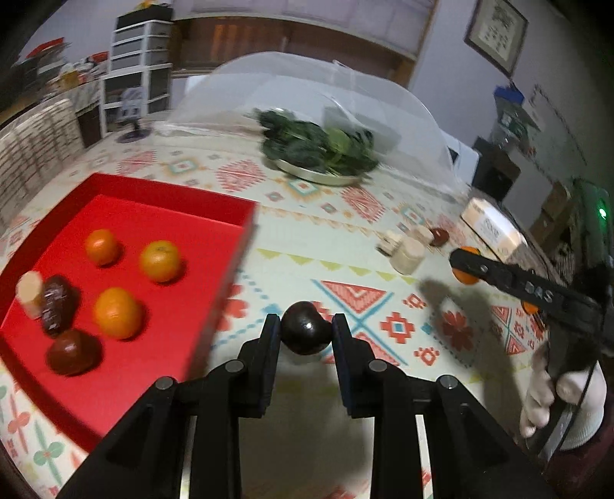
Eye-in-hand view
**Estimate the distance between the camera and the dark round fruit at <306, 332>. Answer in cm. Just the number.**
11.0

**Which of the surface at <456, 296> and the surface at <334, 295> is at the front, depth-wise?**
surface at <334, 295>

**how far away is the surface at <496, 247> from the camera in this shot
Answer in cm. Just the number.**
35.1

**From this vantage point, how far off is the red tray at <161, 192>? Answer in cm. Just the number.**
20.7

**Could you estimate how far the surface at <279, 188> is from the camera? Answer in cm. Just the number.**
30.6

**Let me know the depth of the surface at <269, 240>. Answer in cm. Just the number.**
23.2

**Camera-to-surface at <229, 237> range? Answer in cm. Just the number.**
21.8

